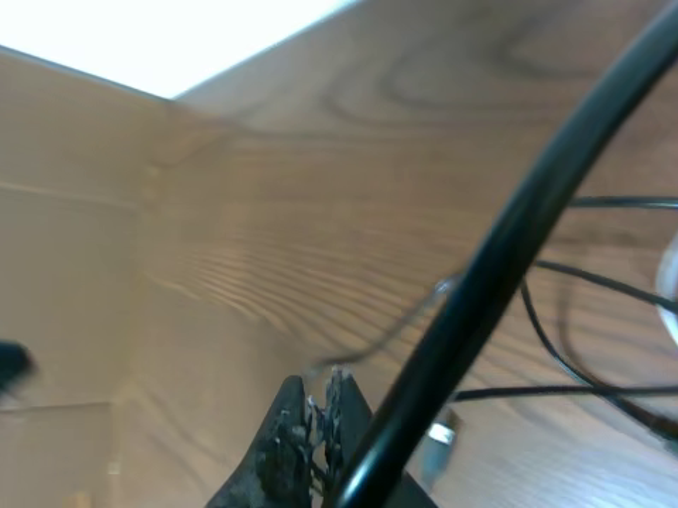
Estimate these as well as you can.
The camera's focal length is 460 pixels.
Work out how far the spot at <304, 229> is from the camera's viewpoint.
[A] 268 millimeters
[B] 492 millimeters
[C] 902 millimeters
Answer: [B] 492 millimeters
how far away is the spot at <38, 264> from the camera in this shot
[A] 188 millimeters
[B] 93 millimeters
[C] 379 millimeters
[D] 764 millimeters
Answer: [D] 764 millimeters
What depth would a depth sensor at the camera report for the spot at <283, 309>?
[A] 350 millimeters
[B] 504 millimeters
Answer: [B] 504 millimeters
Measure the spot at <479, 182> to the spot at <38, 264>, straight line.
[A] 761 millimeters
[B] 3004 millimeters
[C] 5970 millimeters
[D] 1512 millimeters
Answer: [A] 761 millimeters
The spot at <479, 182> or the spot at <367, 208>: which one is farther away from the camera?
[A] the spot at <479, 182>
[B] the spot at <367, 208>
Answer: [B] the spot at <367, 208>
